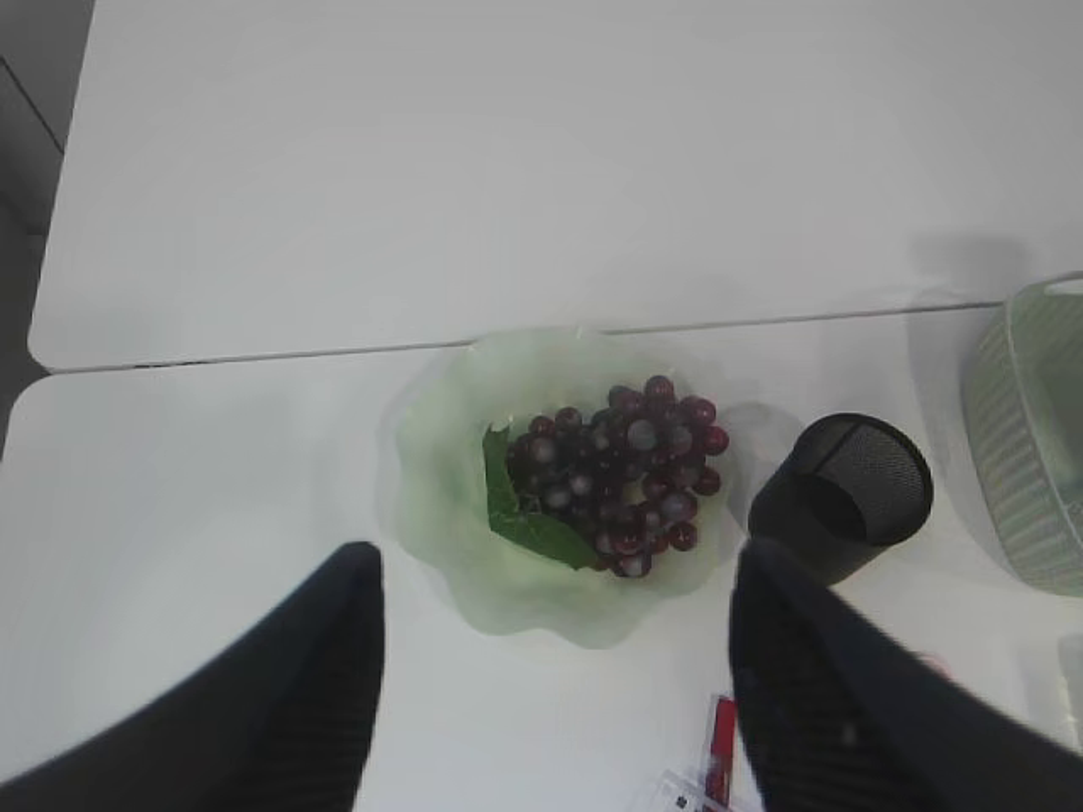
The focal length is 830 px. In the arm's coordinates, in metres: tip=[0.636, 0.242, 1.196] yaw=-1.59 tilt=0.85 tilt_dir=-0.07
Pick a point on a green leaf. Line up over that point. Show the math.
Green leaf: pixel (547, 537)
Spot straight below the gripper: (504, 765)
Gap right in the picture ≈ 0.023 m
Gap up in the picture ≈ 0.128 m
Picture right, in the arm's axes = (cos(yaw), sin(yaw)) = (cos(-1.59), sin(-1.59)) = (-0.019, -1.000)
Picture up, in the arm's axes = (-sin(yaw), cos(yaw)) = (1.000, -0.019)
Move = gap right * picture right + gap up * picture up = 0.023 * (-0.019, -1.000) + 0.128 * (1.000, -0.019) = (0.128, -0.025) m
Target = tip + move = (0.636, 0.242) + (0.128, -0.025) = (0.764, 0.217) m
Distance to move = sqrt(0.128^2 + (-0.025)^2) = 0.130 m
Lined up to begin with (within 0.02 m)? 0.130 >= 0.02, so no
